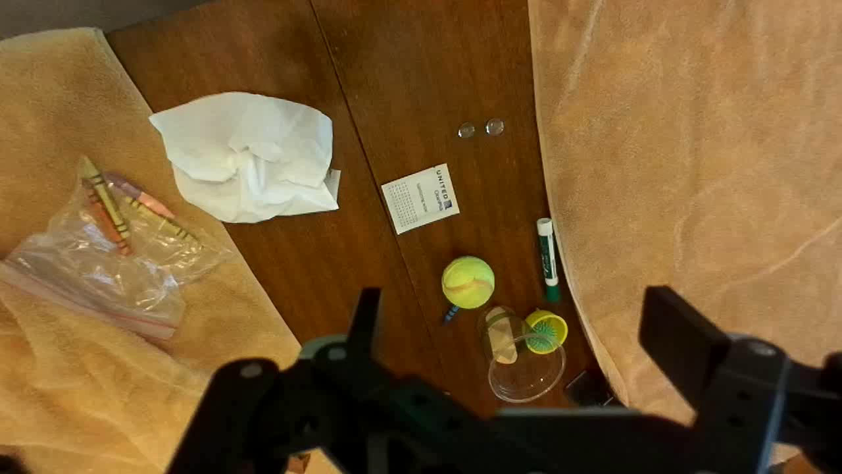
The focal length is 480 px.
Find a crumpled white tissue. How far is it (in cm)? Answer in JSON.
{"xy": [246, 155], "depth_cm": 48.6}
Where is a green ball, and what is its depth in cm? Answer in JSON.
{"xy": [468, 282], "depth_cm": 56.2}
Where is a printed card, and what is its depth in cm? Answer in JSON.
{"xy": [421, 198], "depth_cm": 56.5}
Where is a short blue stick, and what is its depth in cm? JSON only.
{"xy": [451, 314], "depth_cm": 63.4}
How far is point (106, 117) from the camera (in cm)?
46.2
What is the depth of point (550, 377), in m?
0.594
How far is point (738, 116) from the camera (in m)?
0.617
